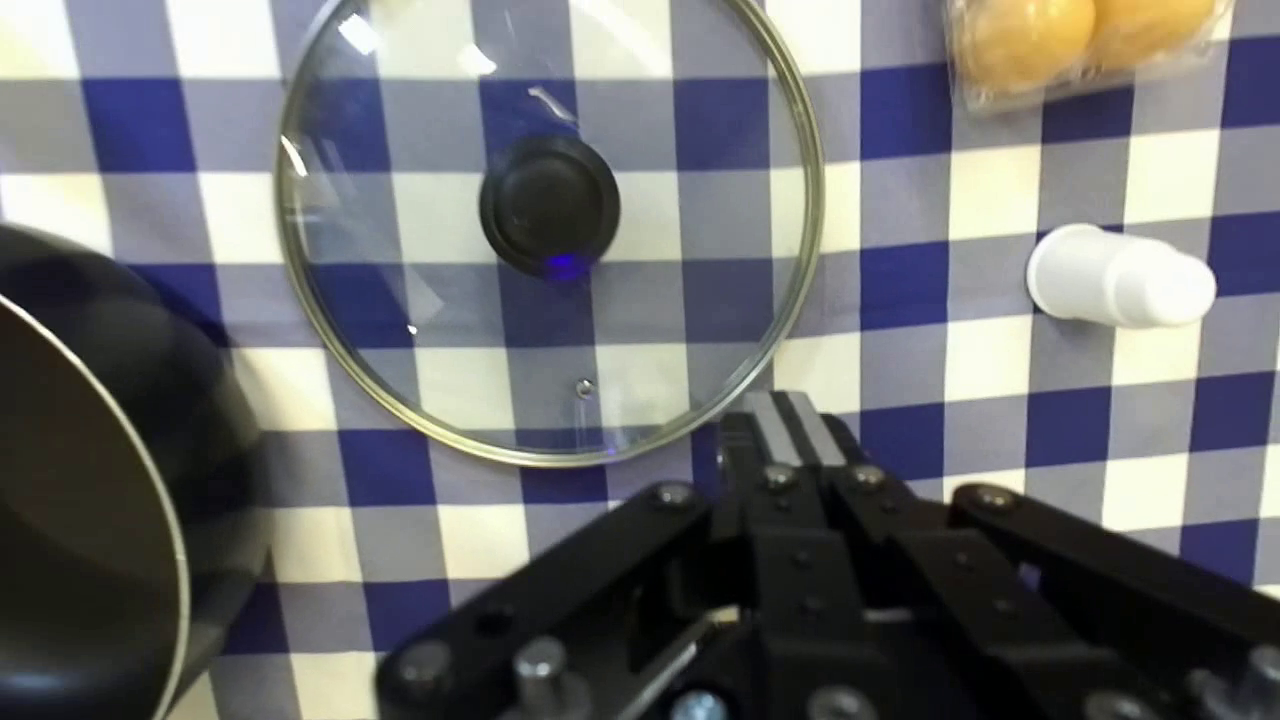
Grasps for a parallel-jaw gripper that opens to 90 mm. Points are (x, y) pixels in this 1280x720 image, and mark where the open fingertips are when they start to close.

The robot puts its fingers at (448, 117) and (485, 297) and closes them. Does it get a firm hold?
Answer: No

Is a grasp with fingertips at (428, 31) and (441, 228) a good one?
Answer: No

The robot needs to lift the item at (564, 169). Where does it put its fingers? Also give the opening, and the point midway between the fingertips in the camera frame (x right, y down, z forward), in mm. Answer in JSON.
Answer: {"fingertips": [[537, 112], [566, 299]], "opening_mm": 80, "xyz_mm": [-38, -67, 318]}

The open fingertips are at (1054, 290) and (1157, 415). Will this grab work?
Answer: No

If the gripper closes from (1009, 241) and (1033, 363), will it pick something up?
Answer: No

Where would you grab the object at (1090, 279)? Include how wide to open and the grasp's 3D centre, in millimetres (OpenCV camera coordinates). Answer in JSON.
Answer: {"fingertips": [[1107, 357], [1145, 203]], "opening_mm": 67, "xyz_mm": [210, -35, 318]}

